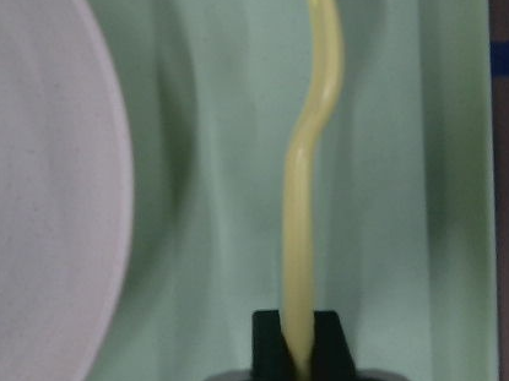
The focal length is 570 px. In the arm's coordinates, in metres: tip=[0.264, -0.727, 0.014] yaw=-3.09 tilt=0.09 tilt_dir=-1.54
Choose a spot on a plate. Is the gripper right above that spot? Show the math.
Plate: pixel (27, 184)
Going straight down, the gripper lands at: (292, 332)
Error right in the image ≈ -0.078 m
Error up in the image ≈ 0.047 m
Image right, in the arm's axes = (cos(yaw), sin(yaw)) = (cos(-3.09), sin(-3.09)) = (-0.999, -0.052)
Image up, in the arm's axes = (-sin(yaw), cos(yaw)) = (0.052, -0.999)
Move = error right * image right + error up * image up = -0.078 * (-0.999, -0.052) + 0.047 * (0.052, -0.999) = (0.080, -0.043) m
Goal = tip + move = (0.264, -0.727) + (0.080, -0.043) = (0.344, -0.770) m
Length of the move = sqrt(0.080^2 + (-0.043)^2) = 0.091 m
Lined up (within 0.02 m)? 0.091 >= 0.02, so no
